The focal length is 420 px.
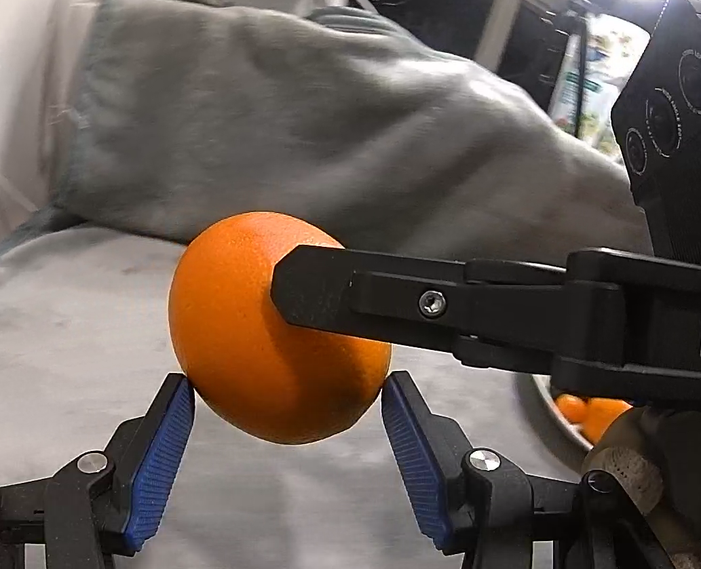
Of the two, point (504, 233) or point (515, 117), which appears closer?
point (515, 117)

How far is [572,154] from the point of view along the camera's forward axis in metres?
0.34

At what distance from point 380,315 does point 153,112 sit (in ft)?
0.90

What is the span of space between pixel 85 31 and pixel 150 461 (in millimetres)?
311

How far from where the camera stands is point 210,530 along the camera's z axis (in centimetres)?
15.9

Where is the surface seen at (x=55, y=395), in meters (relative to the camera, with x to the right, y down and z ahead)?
(-0.155, 0.062, 0.176)

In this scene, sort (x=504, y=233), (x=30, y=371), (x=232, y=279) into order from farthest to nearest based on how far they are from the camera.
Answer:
(x=504, y=233) > (x=30, y=371) > (x=232, y=279)

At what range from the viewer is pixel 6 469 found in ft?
0.43

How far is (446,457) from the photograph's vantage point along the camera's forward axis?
8.3 centimetres

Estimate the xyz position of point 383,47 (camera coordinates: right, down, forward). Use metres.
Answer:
(0.030, -0.173, 0.271)

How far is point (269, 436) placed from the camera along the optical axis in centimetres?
11.3

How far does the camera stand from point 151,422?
8.5cm

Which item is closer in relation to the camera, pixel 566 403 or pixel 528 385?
pixel 566 403

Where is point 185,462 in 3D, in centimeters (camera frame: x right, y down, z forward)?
(-7.9, 9.0, 18.3)

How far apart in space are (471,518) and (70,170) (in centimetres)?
30.5

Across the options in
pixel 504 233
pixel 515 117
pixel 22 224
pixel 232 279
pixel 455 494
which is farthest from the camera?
pixel 504 233

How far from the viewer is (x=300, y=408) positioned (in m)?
0.10

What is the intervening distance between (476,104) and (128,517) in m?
0.34

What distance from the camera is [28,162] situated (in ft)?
0.85

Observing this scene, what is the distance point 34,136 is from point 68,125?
6.9 centimetres

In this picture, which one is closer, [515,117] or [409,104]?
[409,104]

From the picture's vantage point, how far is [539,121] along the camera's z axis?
32.7cm

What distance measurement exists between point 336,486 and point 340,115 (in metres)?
0.24
